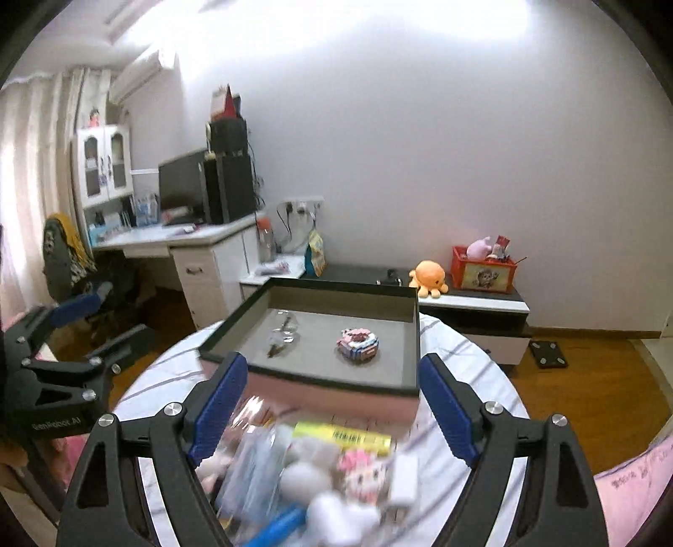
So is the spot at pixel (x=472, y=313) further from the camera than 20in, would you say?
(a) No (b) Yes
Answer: (b)
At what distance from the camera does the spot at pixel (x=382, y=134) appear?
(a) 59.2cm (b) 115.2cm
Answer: (b)
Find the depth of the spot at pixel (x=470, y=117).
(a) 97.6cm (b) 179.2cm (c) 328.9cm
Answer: (a)
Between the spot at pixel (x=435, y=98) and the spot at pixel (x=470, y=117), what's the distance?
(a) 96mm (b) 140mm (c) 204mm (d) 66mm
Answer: (c)
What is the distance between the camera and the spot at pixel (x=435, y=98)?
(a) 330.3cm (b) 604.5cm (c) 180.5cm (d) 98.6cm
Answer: (d)
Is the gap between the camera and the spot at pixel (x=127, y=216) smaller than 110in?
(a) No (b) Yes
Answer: (b)
